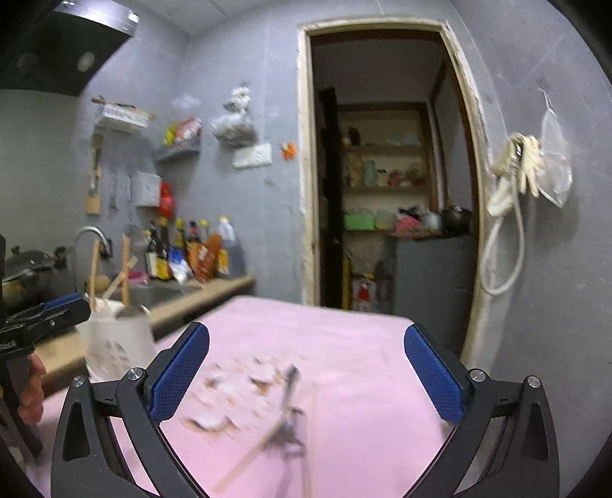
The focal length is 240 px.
Q1. What depth would a depth sensor at the camera report for the pink table at (356, 345) in cm? Round it. Format: JSON
A1. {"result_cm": 40}

Q2. How far is point (255, 411) from where the picture was taken in cm? Round it. Format: JSON
A2. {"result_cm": 24}

Q3. From the camera, how far is point (332, 373) in cm? Round it. Format: JSON
A3. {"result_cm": 32}

Q4. Which of point (424, 349) and point (204, 262) is the camera farther from? Format: JSON
A4. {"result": "point (204, 262)"}

Q5. What depth would a depth sensor at the camera report for point (329, 433) in cm? Round it. Format: JSON
A5. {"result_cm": 20}

Q6. What is the distance between the camera and point (311, 268) in cm? Round it. Format: JSON
A6. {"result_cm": 91}

Q7. How far from the camera would you say point (172, 387) is in cm? Round it. Format: JSON
A7. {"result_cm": 6}

